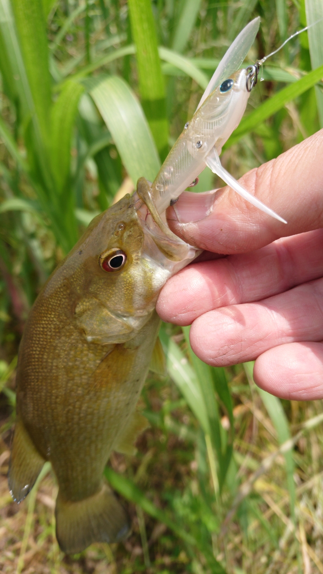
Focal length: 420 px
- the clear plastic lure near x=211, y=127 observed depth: 132 mm
